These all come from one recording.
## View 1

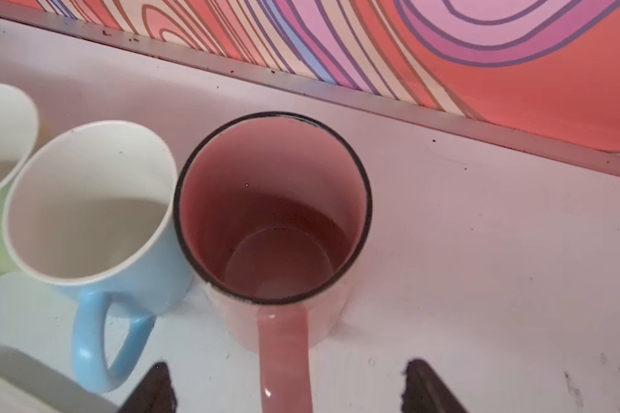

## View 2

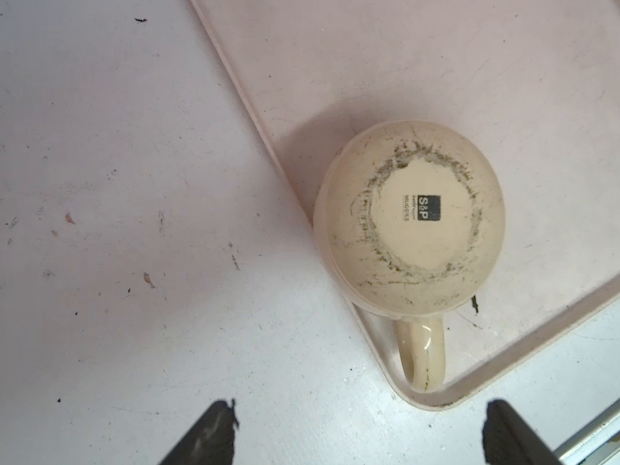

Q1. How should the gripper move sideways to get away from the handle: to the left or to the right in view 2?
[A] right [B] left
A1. B

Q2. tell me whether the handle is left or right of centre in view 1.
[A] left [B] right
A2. A

